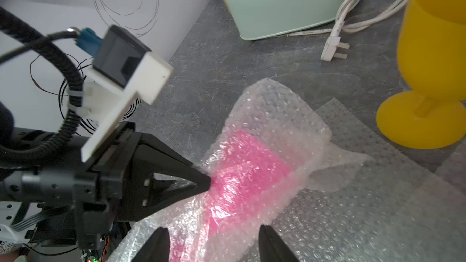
- Assuming the pink goblet at 240,174 and the mint toaster at 279,8 were identical in real size, which would cover more pixels, the pink goblet at 240,174 or the mint toaster at 279,8?
- the pink goblet
- Relative to the pink goblet at 240,174, does the mint toaster at 279,8 belong to the foreground or the background of the shot?
- the background
- Suppose a hand presses on the camera-view right side of the mint toaster at 279,8 and shoves it sideways; will the mint toaster at 279,8 go toward the gripper or away from the gripper?
- toward the gripper
